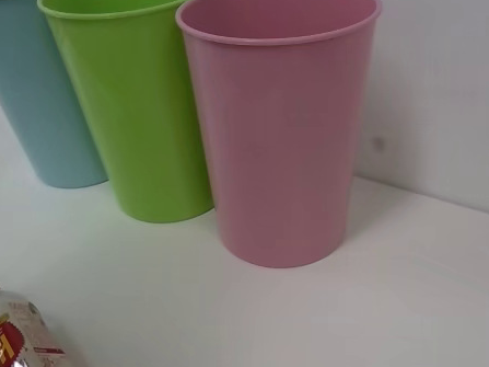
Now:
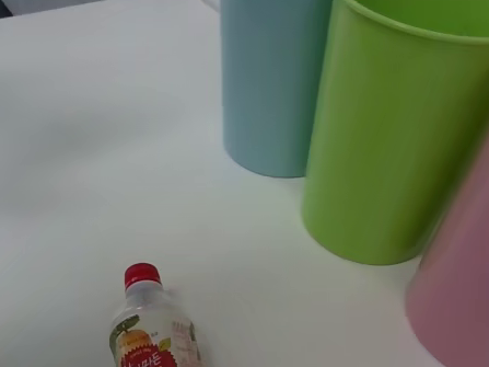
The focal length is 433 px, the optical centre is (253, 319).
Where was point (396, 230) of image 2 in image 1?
[187, 182]
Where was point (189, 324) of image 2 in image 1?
[27, 303]
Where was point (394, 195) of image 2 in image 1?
[166, 152]
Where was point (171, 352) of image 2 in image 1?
[10, 321]
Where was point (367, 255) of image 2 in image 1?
[178, 213]
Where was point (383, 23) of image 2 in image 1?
[77, 19]
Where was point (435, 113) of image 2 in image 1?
[154, 74]
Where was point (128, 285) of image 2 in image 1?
out of view
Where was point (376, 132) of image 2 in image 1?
[123, 105]
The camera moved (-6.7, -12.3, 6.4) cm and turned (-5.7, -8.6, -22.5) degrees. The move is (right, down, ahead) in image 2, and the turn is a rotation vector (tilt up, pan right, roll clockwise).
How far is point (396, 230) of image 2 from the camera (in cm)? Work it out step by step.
Match in image 1: (187, 182)
Lens distortion: small
Without the rotation = (187, 182) rotated by (5.7, 8.6, 22.5) degrees = (318, 131)
Disparity in y = 131 - 230 = -99 px
Pixels from centre = 131 - 319 = -188 px
Depth = (focal length · move down - pixels from centre · move ahead) / disparity = (433 · (-12.3) - (-188) · 6.4) / (-99) = (-5325.9 - (-1203.2)) / (-99) = -4122.7 / (-99) = 41.6 cm
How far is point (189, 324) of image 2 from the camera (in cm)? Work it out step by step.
Match in image 1: (27, 303)
Lens distortion: small
Without the rotation = (27, 303) rotated by (5.7, 8.6, 22.5) degrees = (130, 193)
Disparity in y = 193 - 324 = -131 px
Pixels from centre = 193 - 319 = -126 px
Depth = (focal length · move down - pixels from centre · move ahead) / disparity = (433 · (-12.3) - (-126) · 6.4) / (-131) = (-5325.9 - (-806.4)) / (-131) = -4519.5 / (-131) = 34.5 cm
